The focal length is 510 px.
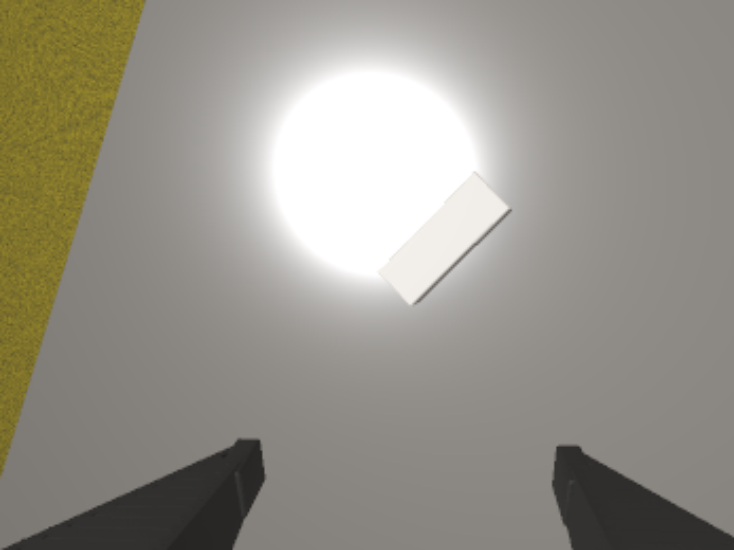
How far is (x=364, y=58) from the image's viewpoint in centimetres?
28.0

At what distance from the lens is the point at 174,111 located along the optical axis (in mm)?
317

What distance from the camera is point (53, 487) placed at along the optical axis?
365 mm

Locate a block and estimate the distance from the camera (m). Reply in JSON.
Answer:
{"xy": [445, 240], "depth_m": 0.248}

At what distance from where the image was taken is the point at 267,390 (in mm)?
310

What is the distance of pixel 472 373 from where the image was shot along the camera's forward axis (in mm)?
271

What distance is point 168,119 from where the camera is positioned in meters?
0.318
